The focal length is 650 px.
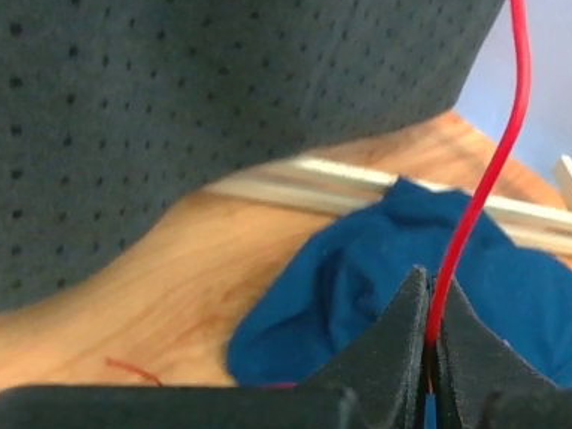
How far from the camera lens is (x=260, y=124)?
16.12 inches

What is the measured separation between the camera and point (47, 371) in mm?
366

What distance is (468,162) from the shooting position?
2.107 feet

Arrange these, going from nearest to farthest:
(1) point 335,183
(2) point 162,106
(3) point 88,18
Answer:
(3) point 88,18 < (2) point 162,106 < (1) point 335,183

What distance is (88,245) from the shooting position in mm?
349

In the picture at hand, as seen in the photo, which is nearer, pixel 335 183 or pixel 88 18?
pixel 88 18

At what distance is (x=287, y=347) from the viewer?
399mm

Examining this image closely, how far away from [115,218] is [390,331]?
0.28 m

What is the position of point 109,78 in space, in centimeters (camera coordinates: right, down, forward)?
(-7.3, -5.9, 29.9)

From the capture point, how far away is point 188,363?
39.0cm

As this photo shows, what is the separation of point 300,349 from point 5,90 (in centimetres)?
21.6

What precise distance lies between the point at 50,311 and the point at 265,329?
0.12 meters

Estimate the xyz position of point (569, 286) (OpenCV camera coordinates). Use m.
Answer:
(0.206, 0.053, 0.440)

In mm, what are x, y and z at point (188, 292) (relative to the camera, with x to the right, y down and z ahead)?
(-57, 48, 427)

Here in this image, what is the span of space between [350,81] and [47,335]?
23.4cm

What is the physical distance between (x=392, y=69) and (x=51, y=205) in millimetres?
260

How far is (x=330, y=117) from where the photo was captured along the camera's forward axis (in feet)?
1.47

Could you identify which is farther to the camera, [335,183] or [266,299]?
[335,183]

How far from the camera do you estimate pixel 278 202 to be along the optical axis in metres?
0.51

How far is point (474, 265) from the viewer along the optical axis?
1.344 ft

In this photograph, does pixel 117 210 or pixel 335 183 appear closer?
pixel 117 210

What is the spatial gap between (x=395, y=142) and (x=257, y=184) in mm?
191

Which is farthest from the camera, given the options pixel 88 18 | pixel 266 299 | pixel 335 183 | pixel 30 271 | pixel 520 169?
pixel 520 169
